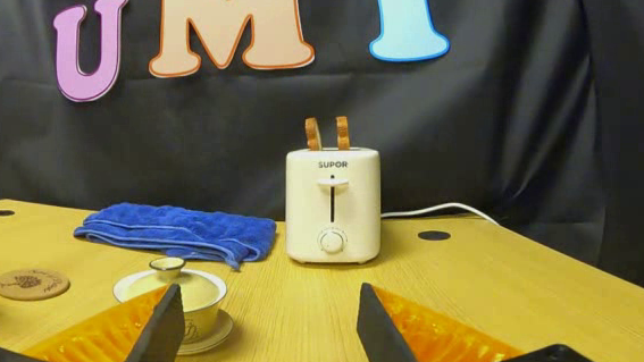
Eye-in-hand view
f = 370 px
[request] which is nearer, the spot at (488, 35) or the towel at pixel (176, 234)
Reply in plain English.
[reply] That's the towel at pixel (176, 234).
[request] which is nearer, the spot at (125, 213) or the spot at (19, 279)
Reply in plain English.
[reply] That's the spot at (19, 279).
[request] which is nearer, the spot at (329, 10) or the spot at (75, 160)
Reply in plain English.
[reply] That's the spot at (329, 10).
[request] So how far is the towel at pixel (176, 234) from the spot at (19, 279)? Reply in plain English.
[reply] Somewhere around 260 millimeters.
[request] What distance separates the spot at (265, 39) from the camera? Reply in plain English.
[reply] I'd say 751 millimeters.
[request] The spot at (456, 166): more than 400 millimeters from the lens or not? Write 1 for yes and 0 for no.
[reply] 1
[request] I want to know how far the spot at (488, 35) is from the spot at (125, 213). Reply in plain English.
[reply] Approximately 859 millimeters.
